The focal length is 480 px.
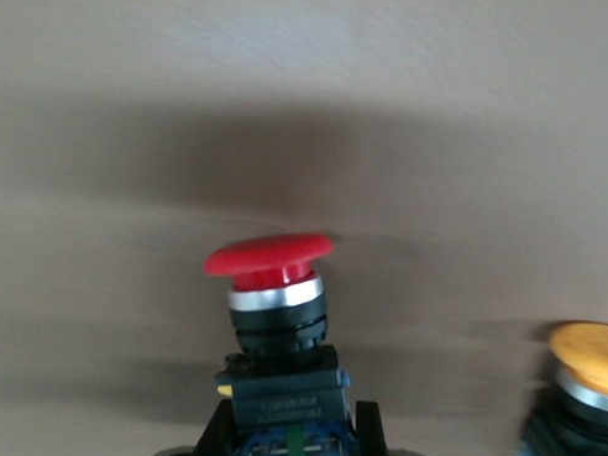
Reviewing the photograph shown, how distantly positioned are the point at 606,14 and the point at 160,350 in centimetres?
18.8

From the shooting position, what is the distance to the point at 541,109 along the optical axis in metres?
0.154

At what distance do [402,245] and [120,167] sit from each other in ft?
0.320

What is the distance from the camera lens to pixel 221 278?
0.559 ft

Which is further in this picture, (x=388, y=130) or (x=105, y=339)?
(x=105, y=339)

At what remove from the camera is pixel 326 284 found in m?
0.171

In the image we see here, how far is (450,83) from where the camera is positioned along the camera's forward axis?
15.2cm

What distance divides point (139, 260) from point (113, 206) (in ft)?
0.065

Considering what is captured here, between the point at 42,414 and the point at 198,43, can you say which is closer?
the point at 198,43

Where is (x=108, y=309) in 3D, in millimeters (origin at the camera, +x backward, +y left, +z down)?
(-174, 70, 29)

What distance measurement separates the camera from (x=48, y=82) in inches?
6.01

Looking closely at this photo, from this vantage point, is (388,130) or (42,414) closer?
(388,130)

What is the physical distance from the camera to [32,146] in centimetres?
15.8

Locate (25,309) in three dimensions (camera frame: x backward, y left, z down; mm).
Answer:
(-173, 99, 29)

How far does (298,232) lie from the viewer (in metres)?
0.166

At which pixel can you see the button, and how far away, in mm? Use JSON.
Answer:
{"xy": [283, 366], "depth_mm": 138}

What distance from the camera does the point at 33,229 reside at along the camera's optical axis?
165mm

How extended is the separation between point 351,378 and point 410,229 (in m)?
0.063
